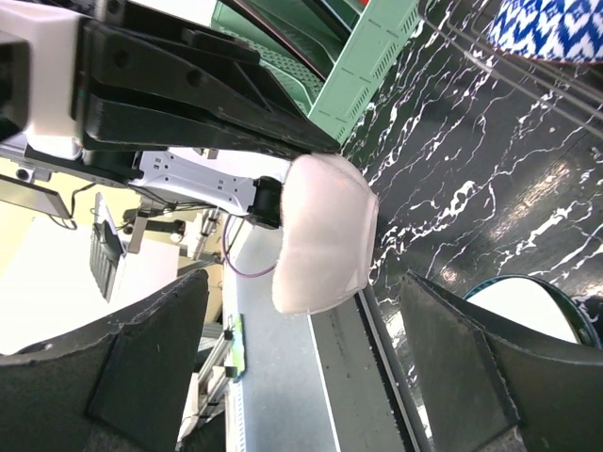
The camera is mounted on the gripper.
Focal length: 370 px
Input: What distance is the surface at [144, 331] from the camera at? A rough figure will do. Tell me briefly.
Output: Approximately 4 inches.
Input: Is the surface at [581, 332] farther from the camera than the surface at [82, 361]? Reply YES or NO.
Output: YES
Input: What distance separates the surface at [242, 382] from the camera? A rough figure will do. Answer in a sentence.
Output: That's 34 inches.
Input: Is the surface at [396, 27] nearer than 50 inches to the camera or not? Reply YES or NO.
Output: YES
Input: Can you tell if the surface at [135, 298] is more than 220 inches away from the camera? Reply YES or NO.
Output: NO
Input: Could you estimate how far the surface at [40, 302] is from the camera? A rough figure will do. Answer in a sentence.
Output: The depth is 85 inches.
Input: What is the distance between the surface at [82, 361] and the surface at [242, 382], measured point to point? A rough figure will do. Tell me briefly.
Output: Best guess: 35 inches.
